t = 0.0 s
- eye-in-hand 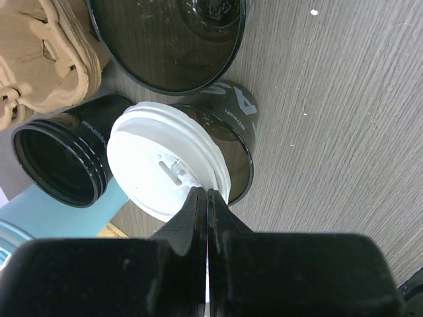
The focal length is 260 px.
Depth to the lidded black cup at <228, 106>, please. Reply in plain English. About 18.5 centimetres.
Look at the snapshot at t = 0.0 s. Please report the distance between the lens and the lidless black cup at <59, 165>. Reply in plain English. Roughly 26.9 centimetres.
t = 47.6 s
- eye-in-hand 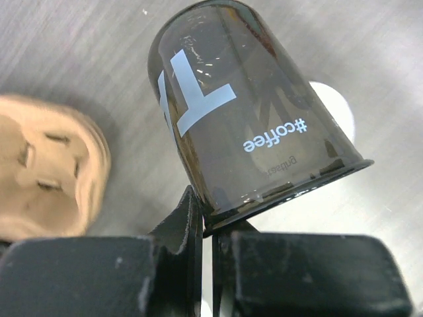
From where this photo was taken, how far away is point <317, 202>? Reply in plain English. It's roughly 26.4 centimetres from the lens.
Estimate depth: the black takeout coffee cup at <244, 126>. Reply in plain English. About 8.5 centimetres.
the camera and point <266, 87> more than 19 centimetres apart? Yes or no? no
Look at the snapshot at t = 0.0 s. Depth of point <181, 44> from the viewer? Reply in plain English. That's 20.3 centimetres.
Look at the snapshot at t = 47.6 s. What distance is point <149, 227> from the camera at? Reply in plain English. Approximately 26.5 centimetres.
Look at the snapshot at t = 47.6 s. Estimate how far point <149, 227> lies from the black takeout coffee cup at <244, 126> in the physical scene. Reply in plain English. The distance is about 21.1 centimetres.
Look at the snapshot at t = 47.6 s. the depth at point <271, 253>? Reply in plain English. It's roughly 3.2 centimetres from the lens.
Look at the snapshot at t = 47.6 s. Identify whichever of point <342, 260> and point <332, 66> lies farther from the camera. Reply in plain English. The more distant is point <332, 66>.
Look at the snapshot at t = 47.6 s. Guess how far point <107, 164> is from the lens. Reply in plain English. Point <107, 164> sits about 19.5 centimetres away.
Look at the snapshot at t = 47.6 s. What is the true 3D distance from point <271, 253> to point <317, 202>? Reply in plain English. Looks like 25.4 centimetres.
